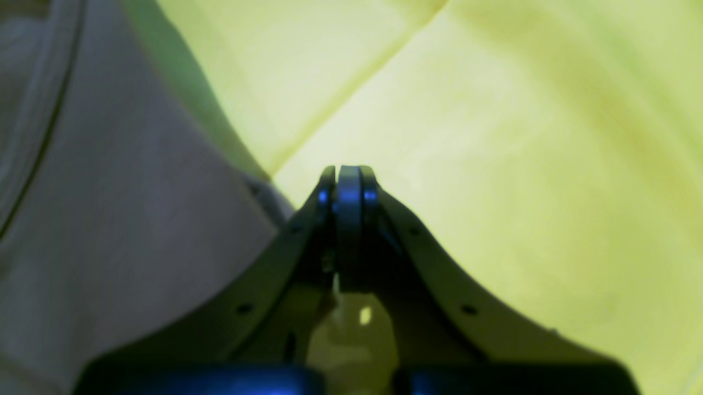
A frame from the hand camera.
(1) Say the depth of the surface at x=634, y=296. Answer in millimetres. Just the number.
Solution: 143
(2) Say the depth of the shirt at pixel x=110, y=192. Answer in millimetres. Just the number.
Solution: 135
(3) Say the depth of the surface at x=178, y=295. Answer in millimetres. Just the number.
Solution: 136
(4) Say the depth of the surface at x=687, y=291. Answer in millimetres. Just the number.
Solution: 144
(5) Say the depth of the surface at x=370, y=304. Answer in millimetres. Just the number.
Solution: 130
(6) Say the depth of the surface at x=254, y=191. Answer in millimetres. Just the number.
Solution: 137
